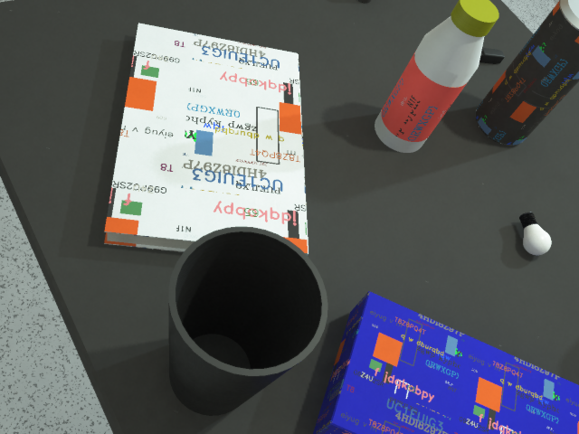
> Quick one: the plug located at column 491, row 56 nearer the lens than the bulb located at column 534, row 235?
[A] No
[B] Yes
A
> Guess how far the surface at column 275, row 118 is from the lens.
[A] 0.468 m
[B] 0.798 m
A
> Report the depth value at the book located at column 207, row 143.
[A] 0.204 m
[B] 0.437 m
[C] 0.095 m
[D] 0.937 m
B
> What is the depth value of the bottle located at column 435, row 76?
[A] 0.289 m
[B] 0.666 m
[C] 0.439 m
C
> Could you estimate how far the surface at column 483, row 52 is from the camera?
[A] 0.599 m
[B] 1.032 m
A
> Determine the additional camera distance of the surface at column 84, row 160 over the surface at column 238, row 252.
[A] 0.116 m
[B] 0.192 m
A
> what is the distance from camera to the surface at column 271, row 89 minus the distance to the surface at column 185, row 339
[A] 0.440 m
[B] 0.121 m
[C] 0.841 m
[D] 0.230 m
D
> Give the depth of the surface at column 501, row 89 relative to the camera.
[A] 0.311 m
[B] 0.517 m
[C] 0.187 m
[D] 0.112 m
B
